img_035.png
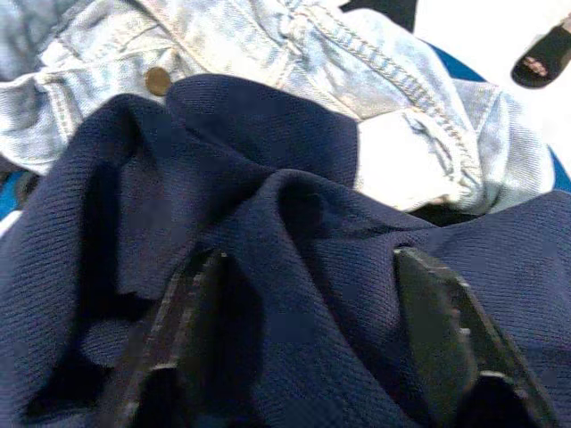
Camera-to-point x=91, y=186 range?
0.090 metres
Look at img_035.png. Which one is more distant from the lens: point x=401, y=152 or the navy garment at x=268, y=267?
Point x=401, y=152
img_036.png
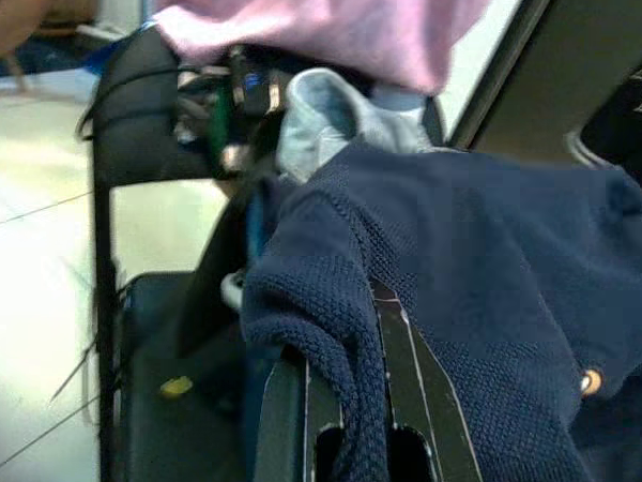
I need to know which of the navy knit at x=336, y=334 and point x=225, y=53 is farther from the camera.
Point x=225, y=53
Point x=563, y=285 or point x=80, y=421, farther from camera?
Point x=80, y=421
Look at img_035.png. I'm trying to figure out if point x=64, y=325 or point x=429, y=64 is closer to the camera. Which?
Point x=64, y=325
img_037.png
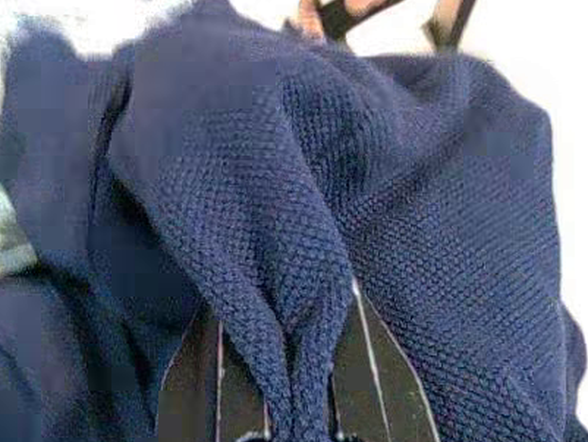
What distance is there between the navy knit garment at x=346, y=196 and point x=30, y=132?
0.091 metres
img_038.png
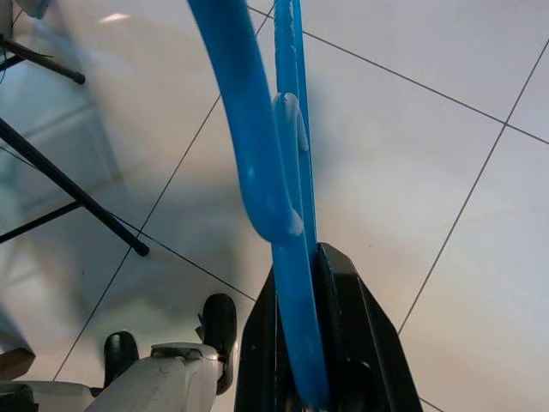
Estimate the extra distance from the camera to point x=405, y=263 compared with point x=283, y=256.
0.607 metres
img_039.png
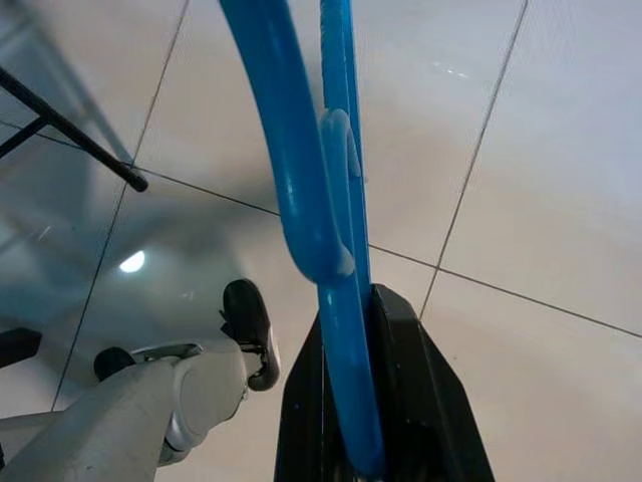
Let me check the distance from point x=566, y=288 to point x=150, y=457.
0.653 metres
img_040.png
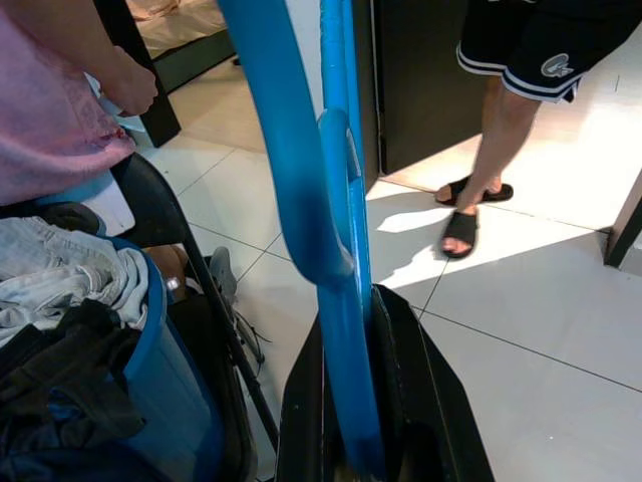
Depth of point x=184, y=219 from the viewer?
0.629 metres
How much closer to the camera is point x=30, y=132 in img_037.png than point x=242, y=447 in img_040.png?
0.435 metres
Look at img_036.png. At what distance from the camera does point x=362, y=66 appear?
0.393 metres
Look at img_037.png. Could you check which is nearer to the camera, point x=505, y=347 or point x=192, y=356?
Point x=192, y=356
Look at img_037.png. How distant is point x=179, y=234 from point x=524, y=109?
0.099 metres
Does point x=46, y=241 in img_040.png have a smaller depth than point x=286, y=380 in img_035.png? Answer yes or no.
No
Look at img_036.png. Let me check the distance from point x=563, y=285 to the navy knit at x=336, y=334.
0.115 metres
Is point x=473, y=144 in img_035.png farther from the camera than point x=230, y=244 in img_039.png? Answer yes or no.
No
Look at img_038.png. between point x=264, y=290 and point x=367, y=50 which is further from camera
Point x=367, y=50
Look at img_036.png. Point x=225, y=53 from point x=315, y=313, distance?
0.394 metres
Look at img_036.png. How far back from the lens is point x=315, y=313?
0.077 metres
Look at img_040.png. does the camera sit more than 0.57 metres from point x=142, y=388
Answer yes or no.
No
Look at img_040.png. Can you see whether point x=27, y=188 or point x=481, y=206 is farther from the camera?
Point x=481, y=206
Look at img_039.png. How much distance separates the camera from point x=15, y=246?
0.692 metres
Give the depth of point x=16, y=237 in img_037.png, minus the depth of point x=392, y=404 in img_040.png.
0.090 metres
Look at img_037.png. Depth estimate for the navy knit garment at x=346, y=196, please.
0.109 metres
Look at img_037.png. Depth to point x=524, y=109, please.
0.146 metres
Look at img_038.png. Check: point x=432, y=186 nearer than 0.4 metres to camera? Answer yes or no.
No
